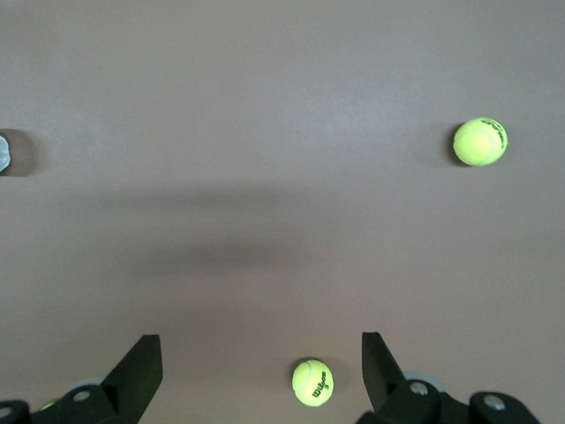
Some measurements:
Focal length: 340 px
Your fingertips get to the tennis ball at column 481, row 139 if you move the hand 277 millimetres right, 125 millimetres up and 303 millimetres forward.
